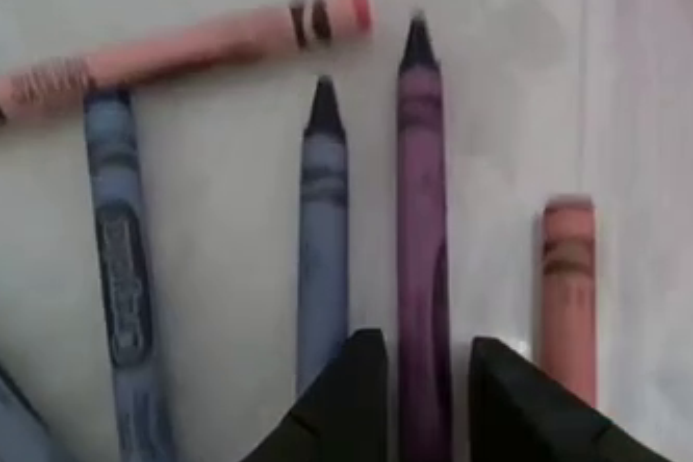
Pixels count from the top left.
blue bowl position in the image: Not in this picture
